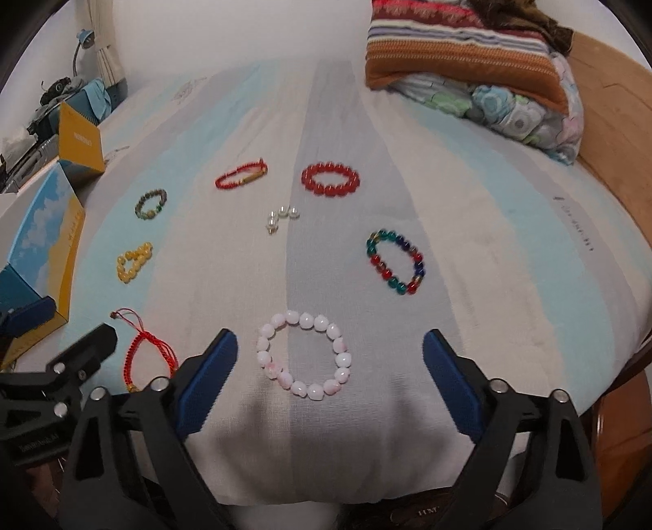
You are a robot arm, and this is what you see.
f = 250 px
Input: Please tell me the depth of the surface at [378, 411] as seen from the camera. In m, please. Tell me briefly.
Output: I'd estimate 0.158m.
Input: Please report the distance between the lens and the surface at [444, 433]. In m, please. Tell me briefly.
Output: The surface at [444, 433] sits about 0.145m away.
Input: Where along the depth axis is the surface at [188, 296], counting from the camera (m)? Tell me briefly.
Output: I'd estimate 0.202m.
Input: Check whether the distance from the camera to the surface at [186, 201] exceeds 0.4m.
Output: No.
Input: dist the surface at [378, 411] to the surface at [245, 374] (m)? Tell me briefly.
Output: Close to 0.102m.
Input: Compute the depth of the surface at [462, 417] in camera coordinates. In m, please. Tell me briefly.
Output: Roughly 0.067m.
Input: Please tell me the depth of the surface at [256, 151] as seen from the camera. In m, please. Tell me briefly.
Output: It's roughly 0.365m from the lens.
Input: Find the distance between the surface at [245, 374] and the camera. In m, please. Tell me briefly.
Output: The depth is 0.168m.
